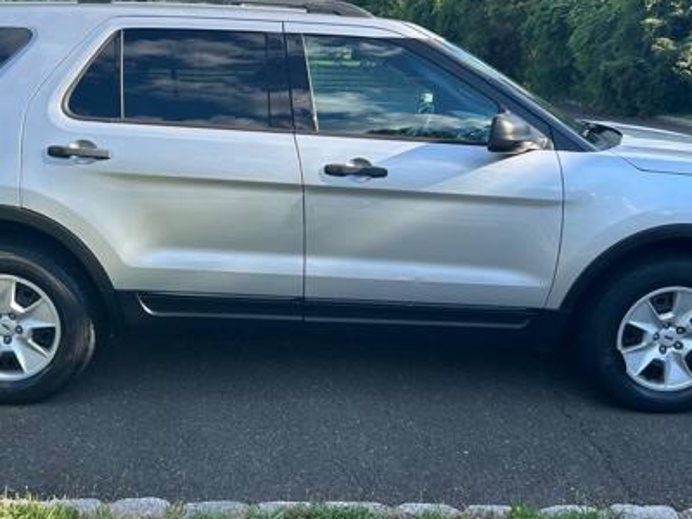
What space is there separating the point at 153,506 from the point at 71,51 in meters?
2.24

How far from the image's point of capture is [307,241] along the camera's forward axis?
13.9ft

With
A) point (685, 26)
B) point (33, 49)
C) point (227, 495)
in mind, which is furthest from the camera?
point (685, 26)

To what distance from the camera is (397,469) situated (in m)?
3.83

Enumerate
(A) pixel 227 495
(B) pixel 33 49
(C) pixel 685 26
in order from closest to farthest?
(A) pixel 227 495 → (B) pixel 33 49 → (C) pixel 685 26

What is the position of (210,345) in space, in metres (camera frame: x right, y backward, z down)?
(-0.81, -5.25, 0.51)

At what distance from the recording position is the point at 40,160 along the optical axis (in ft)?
13.5

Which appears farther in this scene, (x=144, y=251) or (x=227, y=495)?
(x=144, y=251)

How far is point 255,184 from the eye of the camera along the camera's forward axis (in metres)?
4.15

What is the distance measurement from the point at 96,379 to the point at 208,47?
185 centimetres

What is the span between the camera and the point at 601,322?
438 cm

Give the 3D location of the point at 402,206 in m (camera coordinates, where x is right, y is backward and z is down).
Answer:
(0.27, -4.22, -0.25)

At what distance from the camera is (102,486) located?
3584 millimetres

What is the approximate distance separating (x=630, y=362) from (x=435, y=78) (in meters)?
1.71

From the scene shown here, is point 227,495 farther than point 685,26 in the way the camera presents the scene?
No

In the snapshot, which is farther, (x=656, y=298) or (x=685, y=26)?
(x=685, y=26)

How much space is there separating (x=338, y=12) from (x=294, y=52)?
1.48 feet

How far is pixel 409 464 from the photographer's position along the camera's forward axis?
3.88m

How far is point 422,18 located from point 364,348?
138 feet

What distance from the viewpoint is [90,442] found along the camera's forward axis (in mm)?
3974

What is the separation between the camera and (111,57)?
4.23m

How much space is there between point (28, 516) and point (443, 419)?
203 cm

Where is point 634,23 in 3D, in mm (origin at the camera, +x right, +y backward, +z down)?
(7201, -22203, -5920)
